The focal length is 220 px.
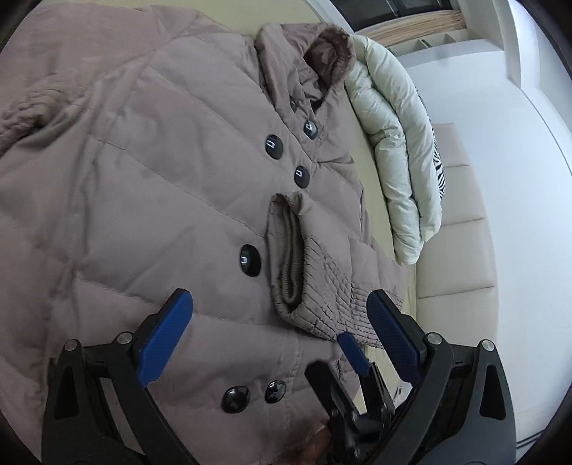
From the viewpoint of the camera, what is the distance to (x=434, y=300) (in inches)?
52.25

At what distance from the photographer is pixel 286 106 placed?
0.249 meters

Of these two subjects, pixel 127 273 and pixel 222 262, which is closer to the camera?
pixel 127 273

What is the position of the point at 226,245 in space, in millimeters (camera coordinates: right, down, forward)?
(-43, 8, 169)

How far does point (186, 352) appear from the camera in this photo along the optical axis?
0.122m

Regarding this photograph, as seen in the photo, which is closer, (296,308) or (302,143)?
(296,308)

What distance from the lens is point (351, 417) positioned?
11.5 cm

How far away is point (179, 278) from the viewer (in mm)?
130

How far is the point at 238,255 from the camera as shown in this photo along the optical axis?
0.577 ft

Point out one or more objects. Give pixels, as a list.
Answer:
- folded cuff (315, 286)

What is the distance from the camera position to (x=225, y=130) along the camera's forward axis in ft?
0.590

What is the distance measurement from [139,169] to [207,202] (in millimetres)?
59

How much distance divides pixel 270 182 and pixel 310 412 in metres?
0.276

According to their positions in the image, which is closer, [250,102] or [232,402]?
[232,402]

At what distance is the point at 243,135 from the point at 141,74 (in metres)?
0.117

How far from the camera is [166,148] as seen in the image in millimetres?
134

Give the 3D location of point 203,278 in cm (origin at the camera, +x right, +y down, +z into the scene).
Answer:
(-5.5, 3.0, 14.6)

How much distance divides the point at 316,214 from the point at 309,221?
1.8 cm
